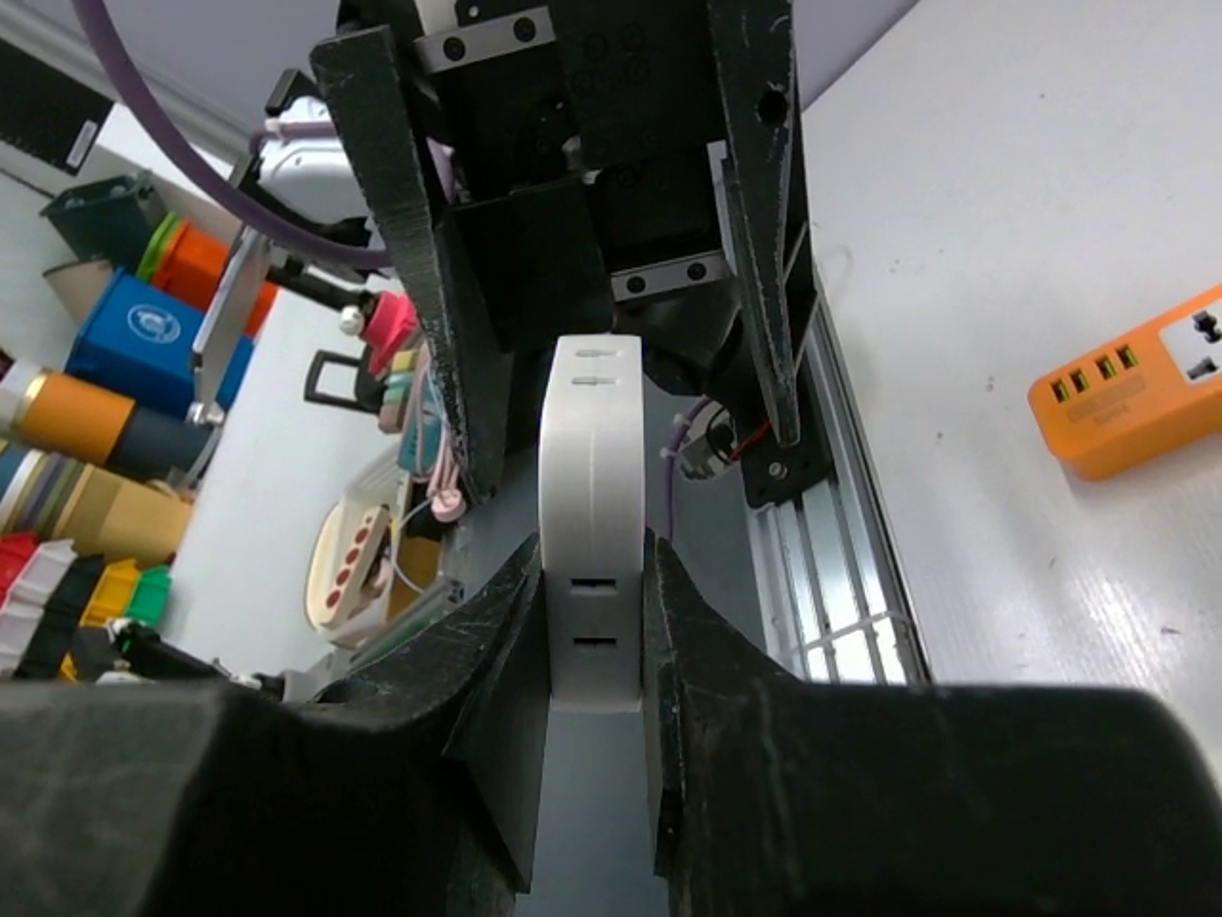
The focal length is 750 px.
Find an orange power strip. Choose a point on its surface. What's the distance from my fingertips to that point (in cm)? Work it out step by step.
Where the fingertips would meet: at (599, 548), depth ≈ 14.9 cm
Orange power strip: at (1135, 400), depth ≈ 33.4 cm
Forward = object depth - fingertip depth = 33.4 - 14.9 = 18.5 cm
Right of the fingertips ≈ 23.4 cm
Down from the fingertips ≈ -4.3 cm
Distance = sqrt(forward^2 + right^2 + down^2) = sqrt(18.5^2 + 23.4^2 + (-4.3)^2) = 30.1 cm
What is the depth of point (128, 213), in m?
2.60
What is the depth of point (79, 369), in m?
2.34
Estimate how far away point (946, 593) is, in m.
0.40
